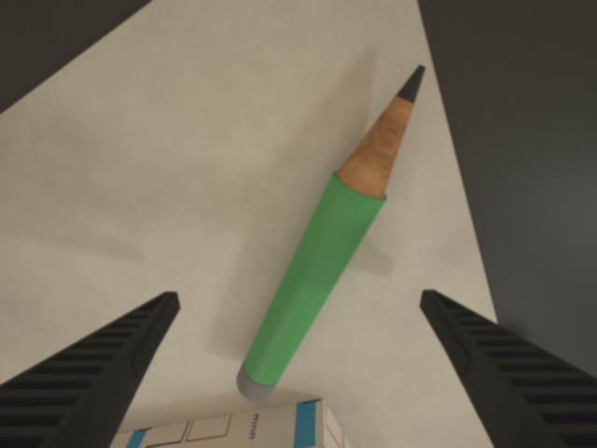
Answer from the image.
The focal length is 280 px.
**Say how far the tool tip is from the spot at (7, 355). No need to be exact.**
It's 18 cm.

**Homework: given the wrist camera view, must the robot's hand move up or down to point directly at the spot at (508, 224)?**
Up, in the image.

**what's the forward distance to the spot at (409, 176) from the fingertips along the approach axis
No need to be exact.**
1 cm forward.

